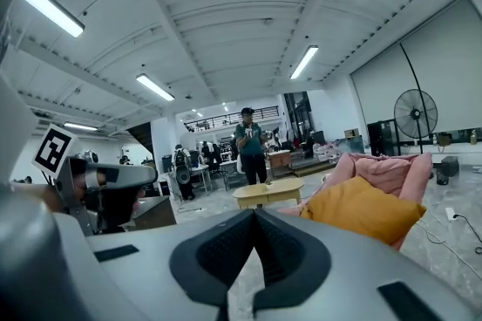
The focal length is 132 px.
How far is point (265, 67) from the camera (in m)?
3.017
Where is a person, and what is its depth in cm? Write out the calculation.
Position in the image: (251, 147)
Endpoints: (237, 148), (263, 143)
Size in pixels = sqrt((263 - 237)^2 + (148 - 143)^2) = 26 px
Actual size: about 44.9 cm
Distance from the camera = focal length * actual size / size in pixels = 132 * 44.9 / 26 = 228.0 cm
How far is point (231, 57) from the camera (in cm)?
240.4
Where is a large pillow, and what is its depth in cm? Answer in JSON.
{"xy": [363, 208], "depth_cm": 39.5}
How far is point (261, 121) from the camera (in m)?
5.722
